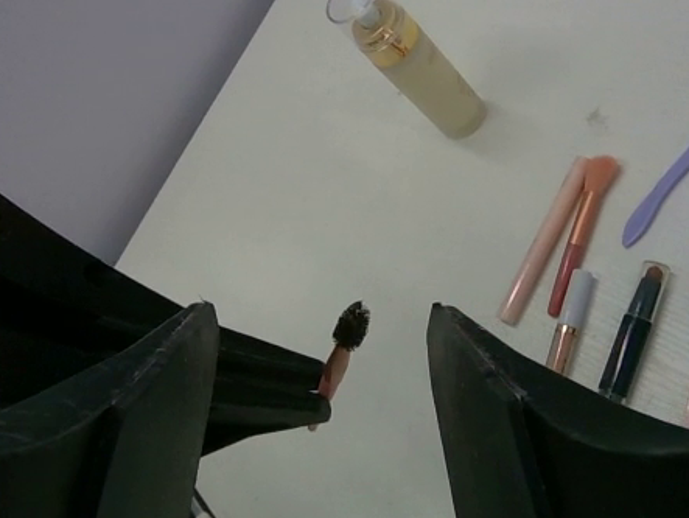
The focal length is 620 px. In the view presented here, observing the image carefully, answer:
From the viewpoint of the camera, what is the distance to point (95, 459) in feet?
0.240

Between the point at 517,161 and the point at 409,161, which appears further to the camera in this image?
the point at 409,161

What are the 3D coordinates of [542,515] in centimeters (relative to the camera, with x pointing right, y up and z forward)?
(2.2, -2.9, 7.2)

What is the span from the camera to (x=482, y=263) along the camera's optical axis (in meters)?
0.465

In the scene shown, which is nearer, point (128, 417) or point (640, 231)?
point (128, 417)

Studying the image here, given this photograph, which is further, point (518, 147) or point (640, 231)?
point (518, 147)

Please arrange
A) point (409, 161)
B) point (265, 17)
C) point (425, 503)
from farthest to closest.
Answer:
point (265, 17) → point (409, 161) → point (425, 503)

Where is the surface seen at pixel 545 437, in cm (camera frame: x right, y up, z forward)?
(2.3, -2.0, 7.2)

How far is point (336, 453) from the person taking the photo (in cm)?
48.4

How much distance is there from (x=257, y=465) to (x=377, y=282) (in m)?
0.187

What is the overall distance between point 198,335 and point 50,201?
2.302ft

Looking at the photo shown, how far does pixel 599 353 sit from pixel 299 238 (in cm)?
29.4

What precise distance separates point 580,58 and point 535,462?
0.467 m

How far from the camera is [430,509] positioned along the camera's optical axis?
0.424 m

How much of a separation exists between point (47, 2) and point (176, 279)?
0.337 metres

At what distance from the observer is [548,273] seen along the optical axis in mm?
433

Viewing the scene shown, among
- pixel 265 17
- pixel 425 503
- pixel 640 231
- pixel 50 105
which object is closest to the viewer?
pixel 640 231

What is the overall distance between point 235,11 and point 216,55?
6.2 cm

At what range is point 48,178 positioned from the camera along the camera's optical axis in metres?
0.726

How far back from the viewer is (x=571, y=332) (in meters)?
0.402

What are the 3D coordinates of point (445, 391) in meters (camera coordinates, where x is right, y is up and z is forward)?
(0.021, -0.027, 0.127)

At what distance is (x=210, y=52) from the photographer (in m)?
0.793

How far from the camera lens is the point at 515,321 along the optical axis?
1.423ft
